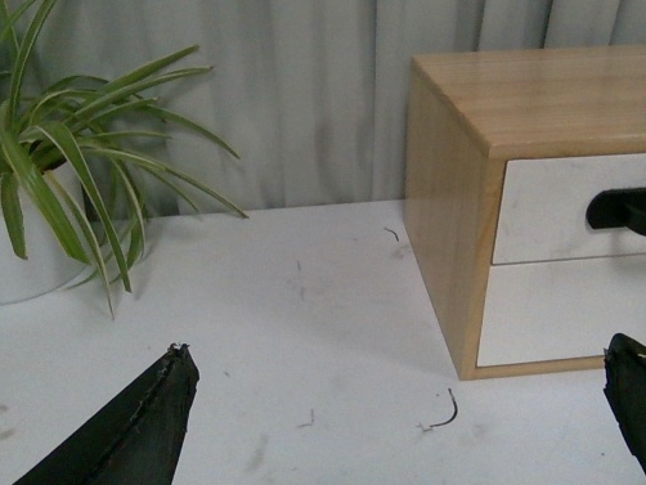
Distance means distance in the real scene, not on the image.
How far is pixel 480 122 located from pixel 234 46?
0.312 m

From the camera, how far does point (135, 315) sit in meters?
0.495

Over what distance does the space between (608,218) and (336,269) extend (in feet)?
0.921

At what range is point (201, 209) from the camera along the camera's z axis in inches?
25.55

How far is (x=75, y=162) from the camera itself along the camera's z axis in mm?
453

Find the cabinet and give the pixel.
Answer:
(454, 187)

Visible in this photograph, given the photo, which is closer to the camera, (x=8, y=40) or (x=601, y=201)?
(x=601, y=201)

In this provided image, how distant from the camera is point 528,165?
313 millimetres

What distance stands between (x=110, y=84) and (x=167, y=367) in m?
0.505

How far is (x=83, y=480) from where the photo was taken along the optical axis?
67 millimetres

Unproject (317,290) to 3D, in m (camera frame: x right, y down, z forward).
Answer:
(-0.006, 0.048, 0.519)

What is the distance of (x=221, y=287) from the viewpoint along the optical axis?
20.75 inches

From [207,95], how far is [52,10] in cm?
16.8

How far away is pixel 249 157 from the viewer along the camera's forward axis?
0.612 metres

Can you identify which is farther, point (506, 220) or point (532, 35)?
point (532, 35)

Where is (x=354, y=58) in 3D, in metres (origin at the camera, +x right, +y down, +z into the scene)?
(0.034, -0.200, 0.552)

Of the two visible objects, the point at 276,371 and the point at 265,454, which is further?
the point at 276,371

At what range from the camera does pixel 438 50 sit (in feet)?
1.792
